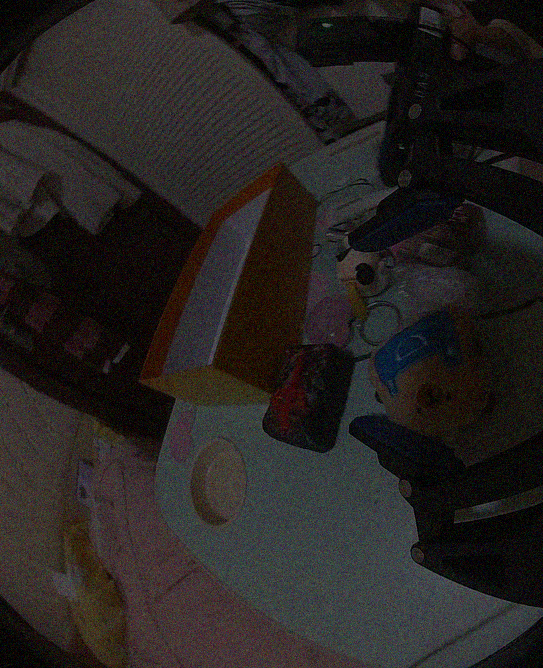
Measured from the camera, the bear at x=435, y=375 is 0.083 m away.
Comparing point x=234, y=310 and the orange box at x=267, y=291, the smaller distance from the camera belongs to point x=234, y=310.
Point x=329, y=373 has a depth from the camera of 0.135 m.
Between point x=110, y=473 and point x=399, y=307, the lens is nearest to point x=399, y=307.
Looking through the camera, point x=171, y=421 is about 0.264 m away.
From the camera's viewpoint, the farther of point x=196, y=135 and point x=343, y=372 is point x=196, y=135.
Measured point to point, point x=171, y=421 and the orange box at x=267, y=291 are 0.198 m apart.
